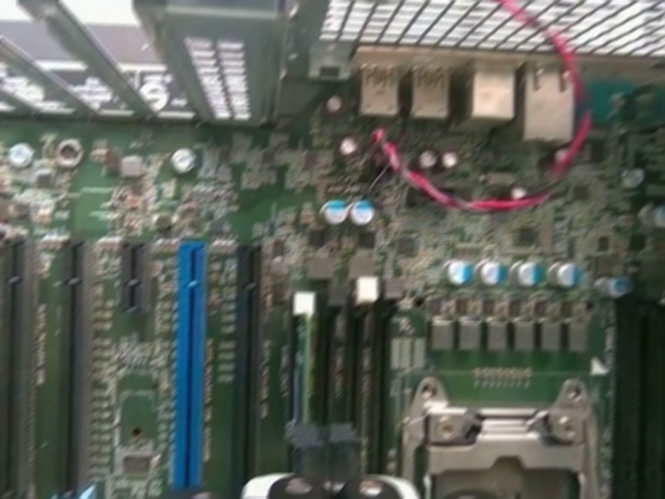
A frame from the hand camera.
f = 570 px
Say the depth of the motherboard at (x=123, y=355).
~206mm
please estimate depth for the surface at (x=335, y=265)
~214mm
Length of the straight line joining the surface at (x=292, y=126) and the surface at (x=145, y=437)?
~127mm
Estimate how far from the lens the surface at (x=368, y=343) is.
~211mm
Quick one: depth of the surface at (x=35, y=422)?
~202mm
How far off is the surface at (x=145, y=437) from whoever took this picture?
~207mm
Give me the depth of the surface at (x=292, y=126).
~211mm
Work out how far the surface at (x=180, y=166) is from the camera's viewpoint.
~205mm
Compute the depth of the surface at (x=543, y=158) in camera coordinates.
~222mm
